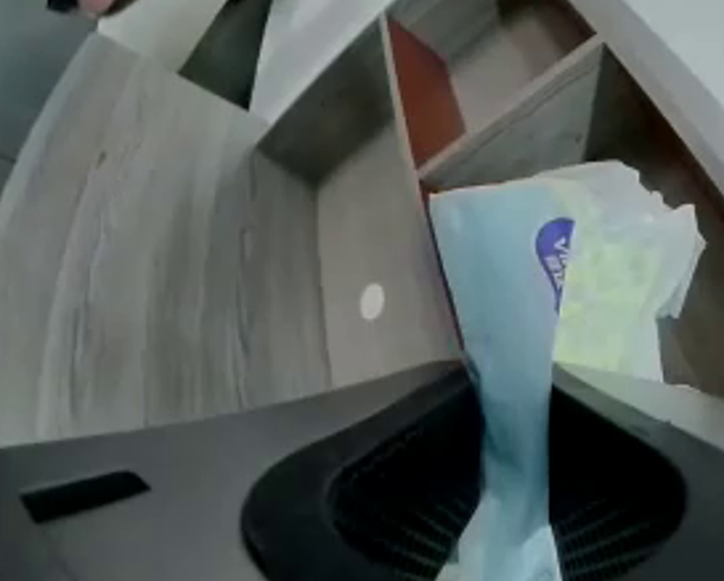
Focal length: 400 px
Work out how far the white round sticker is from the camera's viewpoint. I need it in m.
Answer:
0.585 m
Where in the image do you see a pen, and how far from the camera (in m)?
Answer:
I don't see a pen.
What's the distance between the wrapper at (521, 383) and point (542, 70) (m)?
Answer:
0.460 m
